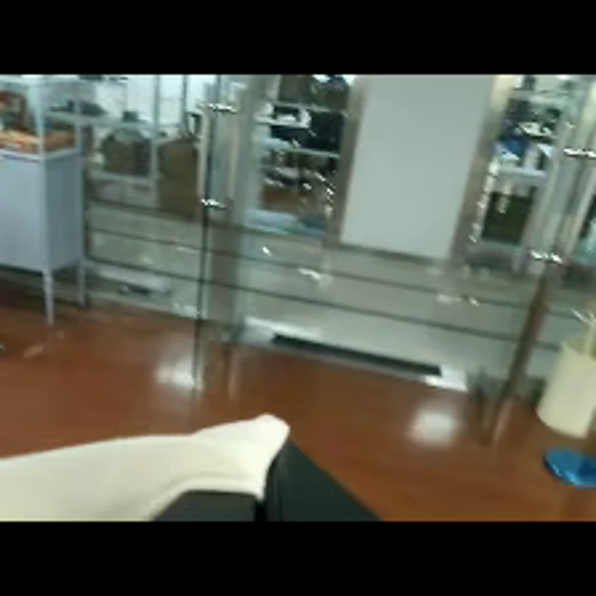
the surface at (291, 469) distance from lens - 6.4 inches.
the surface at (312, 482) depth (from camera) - 6.0 inches.
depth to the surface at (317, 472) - 6.3 inches.
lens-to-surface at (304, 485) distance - 5.9 inches.
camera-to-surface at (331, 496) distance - 5.7 inches.
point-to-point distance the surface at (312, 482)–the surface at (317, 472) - 0.3 inches.
